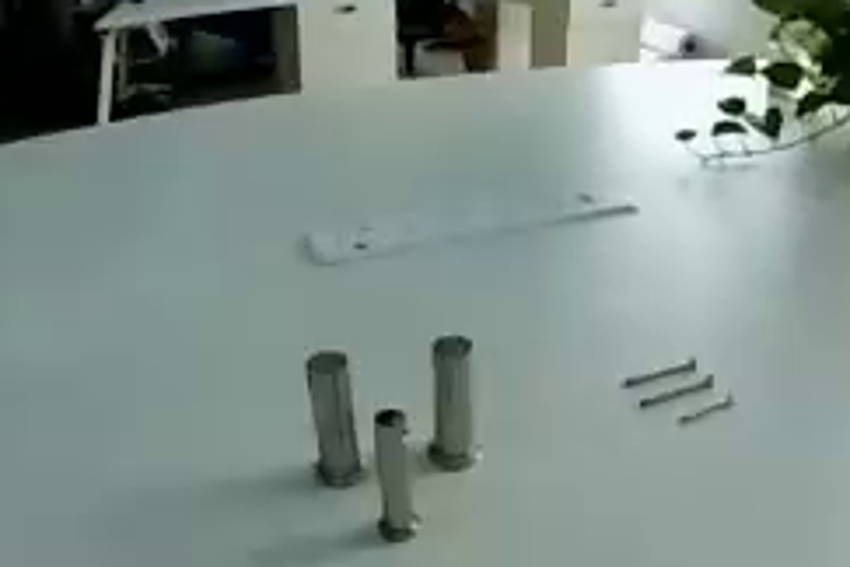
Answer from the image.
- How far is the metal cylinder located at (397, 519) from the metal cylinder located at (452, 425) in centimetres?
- Roughly 6.0 cm in a straight line.
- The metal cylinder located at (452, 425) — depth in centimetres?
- I'd estimate 37.4 cm.
